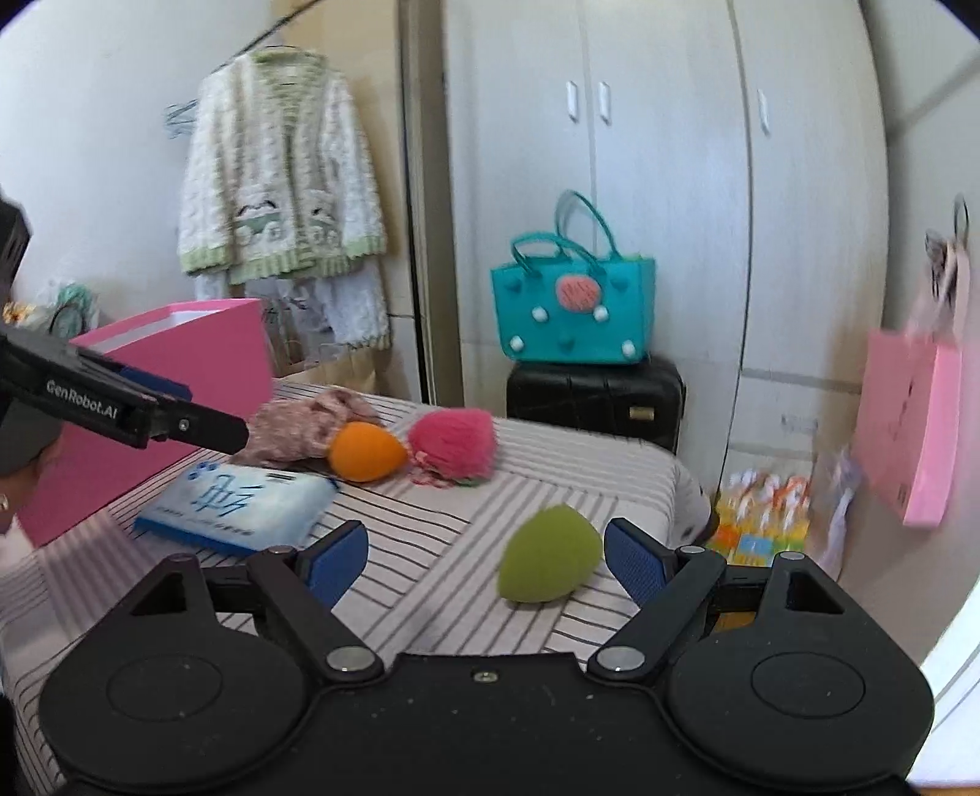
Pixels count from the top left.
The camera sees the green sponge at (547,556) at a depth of 7.6 inches.
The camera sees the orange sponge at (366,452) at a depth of 11.3 inches.
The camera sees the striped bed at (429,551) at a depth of 9.4 inches.
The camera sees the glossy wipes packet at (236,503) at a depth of 10.1 inches.
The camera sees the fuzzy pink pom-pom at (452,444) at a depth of 11.3 inches.
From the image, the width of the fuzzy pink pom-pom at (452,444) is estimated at 2.4 inches.
